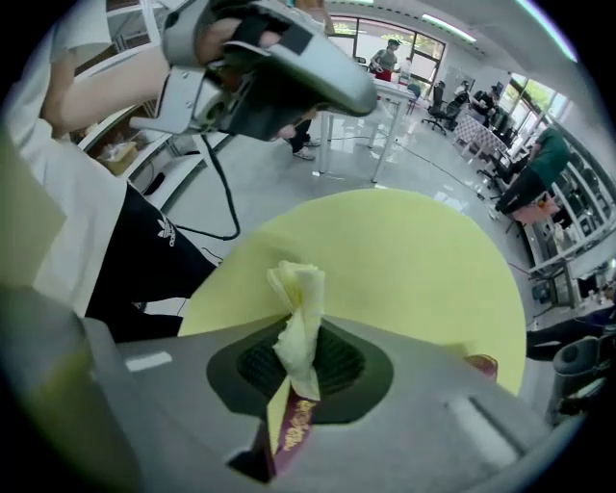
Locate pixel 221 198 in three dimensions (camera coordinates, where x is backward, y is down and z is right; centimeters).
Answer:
(-118.1, -40.0, -76.1)

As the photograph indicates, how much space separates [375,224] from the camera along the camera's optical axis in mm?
185

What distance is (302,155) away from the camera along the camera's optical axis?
1.35 meters

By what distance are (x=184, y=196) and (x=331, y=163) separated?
159.0cm

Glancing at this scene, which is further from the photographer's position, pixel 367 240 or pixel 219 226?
pixel 219 226

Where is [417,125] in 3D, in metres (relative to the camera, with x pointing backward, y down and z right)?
(-2.074, -2.460, 2.342)

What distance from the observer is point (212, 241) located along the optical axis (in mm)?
1038

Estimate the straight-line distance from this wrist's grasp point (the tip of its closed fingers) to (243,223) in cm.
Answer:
109.5

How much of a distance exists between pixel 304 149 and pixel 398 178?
3.358ft

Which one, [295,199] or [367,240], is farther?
[295,199]

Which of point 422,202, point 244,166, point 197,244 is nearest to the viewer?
point 422,202

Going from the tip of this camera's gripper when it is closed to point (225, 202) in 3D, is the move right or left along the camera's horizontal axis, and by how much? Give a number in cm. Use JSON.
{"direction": "left", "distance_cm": 69.8}

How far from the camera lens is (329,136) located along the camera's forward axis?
59.82 inches

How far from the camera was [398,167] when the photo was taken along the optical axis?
1.36 m

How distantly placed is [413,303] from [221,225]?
1.25 metres

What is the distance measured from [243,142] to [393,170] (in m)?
1.86

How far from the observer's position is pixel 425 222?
182 millimetres

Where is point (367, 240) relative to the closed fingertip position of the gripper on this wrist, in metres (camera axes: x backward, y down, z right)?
(-0.070, -0.056, 0.086)

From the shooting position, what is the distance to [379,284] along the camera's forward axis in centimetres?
15.4

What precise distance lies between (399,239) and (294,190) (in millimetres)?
1143

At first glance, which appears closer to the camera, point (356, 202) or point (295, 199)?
point (356, 202)

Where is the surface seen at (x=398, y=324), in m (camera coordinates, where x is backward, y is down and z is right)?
(-0.133, 0.091, 0.104)

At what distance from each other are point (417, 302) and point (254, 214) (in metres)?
1.15

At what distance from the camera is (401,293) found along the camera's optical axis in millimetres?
147

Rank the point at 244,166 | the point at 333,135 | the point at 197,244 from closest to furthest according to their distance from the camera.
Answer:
the point at 197,244
the point at 244,166
the point at 333,135

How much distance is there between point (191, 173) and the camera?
1372 millimetres
